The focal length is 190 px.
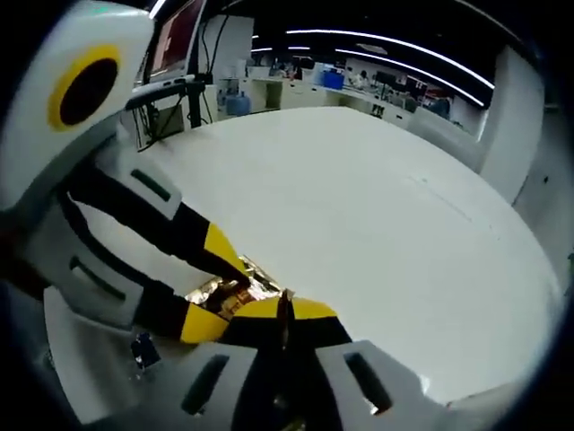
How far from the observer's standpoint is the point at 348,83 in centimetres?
392.9

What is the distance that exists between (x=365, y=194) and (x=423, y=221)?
92 millimetres

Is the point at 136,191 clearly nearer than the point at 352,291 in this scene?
Yes

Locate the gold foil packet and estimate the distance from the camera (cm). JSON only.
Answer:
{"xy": [236, 289], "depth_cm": 12.4}

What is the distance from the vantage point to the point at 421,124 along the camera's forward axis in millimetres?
716

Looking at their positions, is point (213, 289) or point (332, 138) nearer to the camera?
point (213, 289)

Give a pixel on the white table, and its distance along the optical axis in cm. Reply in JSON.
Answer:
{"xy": [377, 224], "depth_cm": 18.9}

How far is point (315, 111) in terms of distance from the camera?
0.597 m

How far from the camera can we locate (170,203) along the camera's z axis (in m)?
0.091

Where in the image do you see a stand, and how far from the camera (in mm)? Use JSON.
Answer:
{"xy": [195, 106], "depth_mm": 448}

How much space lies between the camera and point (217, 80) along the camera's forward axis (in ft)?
9.189

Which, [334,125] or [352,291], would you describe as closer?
[352,291]

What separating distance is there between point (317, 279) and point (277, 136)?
30.4 cm

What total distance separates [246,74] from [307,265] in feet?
12.690

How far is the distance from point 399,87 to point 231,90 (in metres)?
3.676

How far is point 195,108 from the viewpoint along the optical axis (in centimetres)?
45.6

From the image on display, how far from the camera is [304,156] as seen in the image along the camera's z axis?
0.293m

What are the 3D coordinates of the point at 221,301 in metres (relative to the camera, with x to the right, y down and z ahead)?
(-0.045, 0.060, 0.116)

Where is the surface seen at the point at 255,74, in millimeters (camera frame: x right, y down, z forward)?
(-561, -2617, 2753)

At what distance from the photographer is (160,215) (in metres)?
0.083
